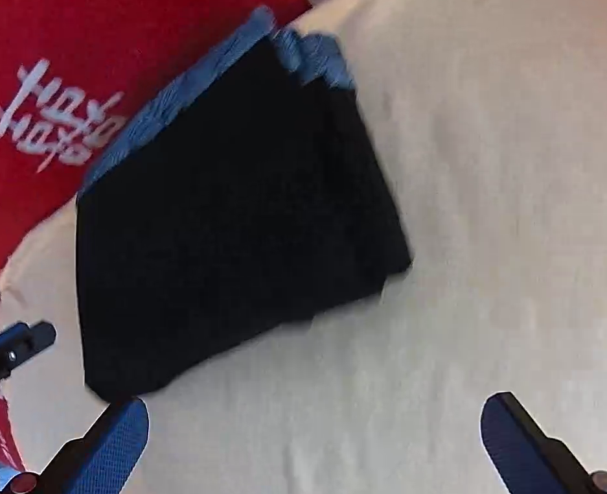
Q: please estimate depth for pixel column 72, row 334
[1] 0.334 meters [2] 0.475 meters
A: 2
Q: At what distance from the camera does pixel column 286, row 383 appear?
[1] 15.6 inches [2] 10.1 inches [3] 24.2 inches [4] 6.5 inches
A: 2
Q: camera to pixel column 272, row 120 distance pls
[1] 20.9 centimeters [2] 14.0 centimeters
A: 1
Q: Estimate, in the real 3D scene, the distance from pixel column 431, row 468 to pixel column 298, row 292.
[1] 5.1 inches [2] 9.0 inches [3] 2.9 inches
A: 1
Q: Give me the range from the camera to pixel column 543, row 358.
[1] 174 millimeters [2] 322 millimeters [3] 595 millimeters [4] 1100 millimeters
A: 1
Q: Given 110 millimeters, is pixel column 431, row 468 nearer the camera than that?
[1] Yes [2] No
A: 2
